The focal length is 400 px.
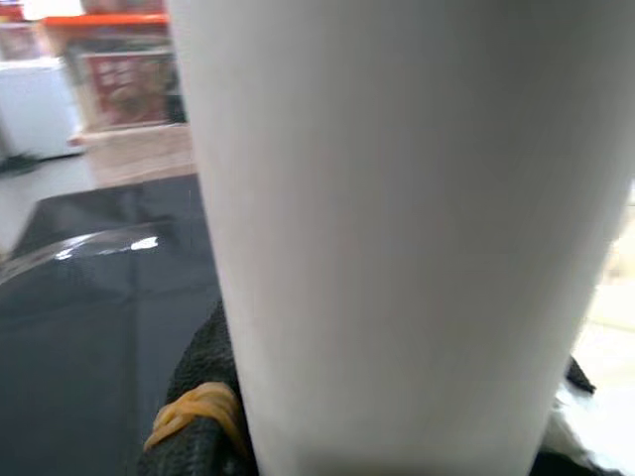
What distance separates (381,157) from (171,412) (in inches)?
1.99

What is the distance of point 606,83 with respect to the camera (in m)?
0.04

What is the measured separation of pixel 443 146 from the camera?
4.2 cm

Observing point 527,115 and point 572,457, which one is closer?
point 527,115

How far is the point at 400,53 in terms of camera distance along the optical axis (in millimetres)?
38

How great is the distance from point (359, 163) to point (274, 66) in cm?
1.4

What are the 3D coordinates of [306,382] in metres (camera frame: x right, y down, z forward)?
(-0.002, 0.021, 0.058)

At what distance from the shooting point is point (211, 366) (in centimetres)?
6.4

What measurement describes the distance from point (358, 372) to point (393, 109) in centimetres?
3.5

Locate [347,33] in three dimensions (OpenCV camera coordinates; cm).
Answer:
(0.3, -2.1, 3.9)

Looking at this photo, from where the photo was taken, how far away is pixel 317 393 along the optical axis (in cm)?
5.8

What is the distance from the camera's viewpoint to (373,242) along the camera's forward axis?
4.6 cm

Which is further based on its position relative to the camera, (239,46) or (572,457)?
(572,457)

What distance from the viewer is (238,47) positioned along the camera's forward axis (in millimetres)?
42

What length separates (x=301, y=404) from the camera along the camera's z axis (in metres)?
0.06

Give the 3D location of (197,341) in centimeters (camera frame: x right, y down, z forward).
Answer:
(-2.1, 1.7, 6.8)

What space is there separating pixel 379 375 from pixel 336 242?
2.1 centimetres

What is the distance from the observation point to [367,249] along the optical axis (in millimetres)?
46

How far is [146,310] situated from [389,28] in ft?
1.03

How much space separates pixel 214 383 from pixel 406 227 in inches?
1.59
